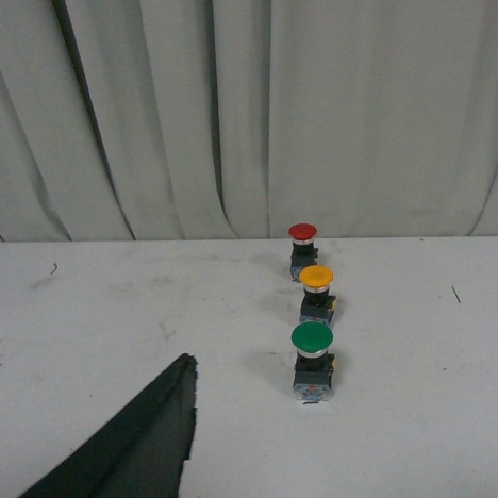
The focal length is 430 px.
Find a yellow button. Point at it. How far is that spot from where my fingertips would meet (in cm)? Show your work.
Where the fingertips would meet: at (341, 355), depth ≈ 10.0 cm
Yellow button: at (315, 276), depth ≈ 47.1 cm
Ahead = object depth - fingertip depth = 47.1 - 10.0 = 37.1 cm
Right of the fingertips ≈ 0.0 cm
Down from the fingertips ≈ -0.5 cm
Total distance = sqrt(ahead^2 + right^2 + down^2) = sqrt(37.1^2 + 0.0^2 + (-0.5)^2) = 37.1 cm
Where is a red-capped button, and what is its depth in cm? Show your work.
Position in the image: (301, 231)
Edge pixels: (288, 232), (316, 232)
Size in the image = 316 - 288 = 28 px
Actual size ≈ 3.7 cm
Distance = focal length * actual size / size in the image = 430 * 3.7 / 28 = 56.8 cm
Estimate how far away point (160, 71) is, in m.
0.53
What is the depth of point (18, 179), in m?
0.64
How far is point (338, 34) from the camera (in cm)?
50.6
